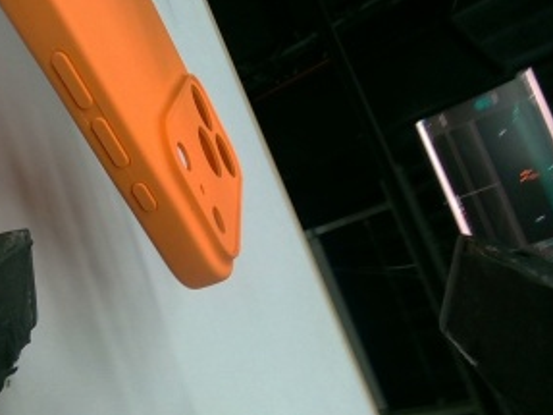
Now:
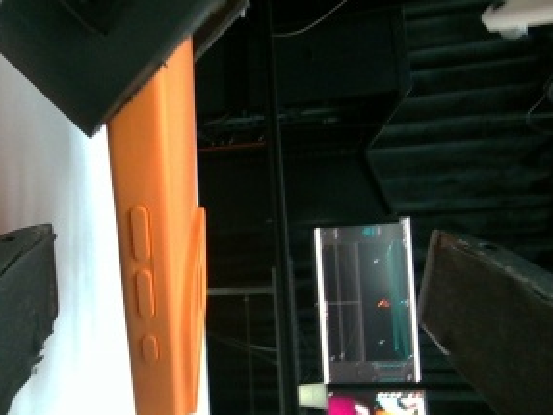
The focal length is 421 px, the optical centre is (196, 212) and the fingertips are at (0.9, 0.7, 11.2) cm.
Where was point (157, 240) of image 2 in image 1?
[92, 83]
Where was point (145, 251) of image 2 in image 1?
[86, 98]
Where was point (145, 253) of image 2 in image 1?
[87, 100]
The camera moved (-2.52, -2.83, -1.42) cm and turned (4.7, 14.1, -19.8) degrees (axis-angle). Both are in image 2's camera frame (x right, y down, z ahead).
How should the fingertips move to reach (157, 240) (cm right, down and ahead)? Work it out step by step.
Same point in image 1: (92, 83)
Lens distortion: small
Corrected for the turn = (92, 83) rotated by (-4.7, -14.1, 19.8) degrees = (28, 63)
Parallax in y = 63 - 240 = -177 px
Pixels from centre = 63 - 212 = -149 px
Depth = (focal length * move down - pixels from centre * move ahead) / parallax = (421 * (-2.83) - (-149) * (-1.42)) / (-177) = (-1191.43 - 211.58) / (-177) = -1403.01 / (-177) = 7.9 cm
Right of the camera = (x - centre x) * depth / focal length = (157 - 196) * 7.9 / 421 = -0.7 cm
Down from the camera = (y - centre y) * depth / focal length = (240 - 212) * 7.9 / 421 = 0.5 cm
Offset = (right, down, depth) - fingertips = (-0.7, 0.5, 7.9) - (0.9, 0.7, 11.2) = (-1.6, -0.2, -3.3) cm
Between the fingers? maybe
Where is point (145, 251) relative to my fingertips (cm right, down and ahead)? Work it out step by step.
Same point in image 1: (86, 98)
Lens distortion: small
Corrected for the turn = (86, 98) rotated by (-4.7, -14.1, 19.8) degrees = (16, 75)
Parallax in y = 75 - 251 = -176 px
Pixels from centre = 75 - 212 = -137 px
Depth = (focal length * move down - pixels from centre * move ahead) / parallax = (421 * (-2.83) - (-137) * (-1.42)) / (-176) = (-1191.43 - 194.54) / (-176) = -1385.97 / (-176) = 7.9 cm
Right of the camera = (x - centre x) * depth / focal length = (145 - 196) * 7.9 / 421 = -1.0 cm
Down from the camera = (y - centre y) * depth / focal length = (251 - 212) * 7.9 / 421 = 0.7 cm
Offset = (right, down, depth) - fingertips = (-1.0, 0.7, 7.9) - (0.9, 0.7, 11.2) = (-1.9, 0.0, -3.3) cm
Between the fingers? maybe
